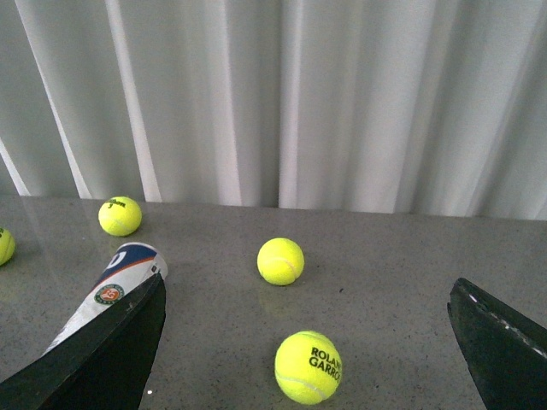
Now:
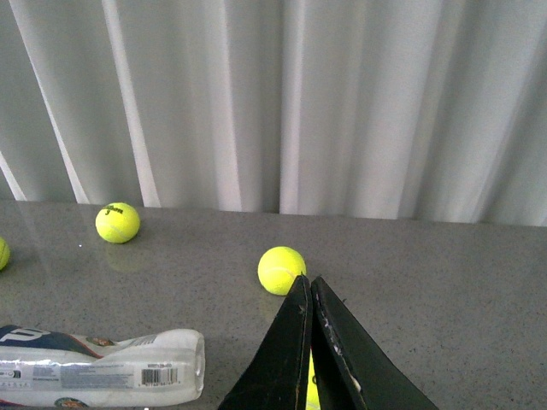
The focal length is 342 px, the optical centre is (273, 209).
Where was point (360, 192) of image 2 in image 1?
[357, 187]
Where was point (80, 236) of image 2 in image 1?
[83, 229]
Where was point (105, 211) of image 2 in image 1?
[108, 204]
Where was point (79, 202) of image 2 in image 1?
[81, 197]
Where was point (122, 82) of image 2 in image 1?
[124, 78]
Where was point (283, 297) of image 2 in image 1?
[281, 287]
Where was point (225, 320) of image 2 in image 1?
[225, 309]
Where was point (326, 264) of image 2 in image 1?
[323, 256]
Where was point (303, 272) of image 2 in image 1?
[302, 263]
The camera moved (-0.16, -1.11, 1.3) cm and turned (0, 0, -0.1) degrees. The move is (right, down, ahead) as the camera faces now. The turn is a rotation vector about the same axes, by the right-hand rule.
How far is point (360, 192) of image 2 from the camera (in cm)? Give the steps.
In image 1: (357, 187)
Lens distortion: small
Corrected for the turn = (357, 187) rotated by (0, 0, 0.1) degrees = (357, 187)
Disparity in y = 187 - 192 = -5 px, too small to triangulate
Depth ≈ 67.0 cm
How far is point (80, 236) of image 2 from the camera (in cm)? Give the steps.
In image 1: (83, 229)
Lens distortion: small
Corrected for the turn = (83, 229) rotated by (0, 0, 0.1) degrees = (83, 229)
Disparity in y = 229 - 236 = -7 px, too small to triangulate
Depth ≈ 61.3 cm
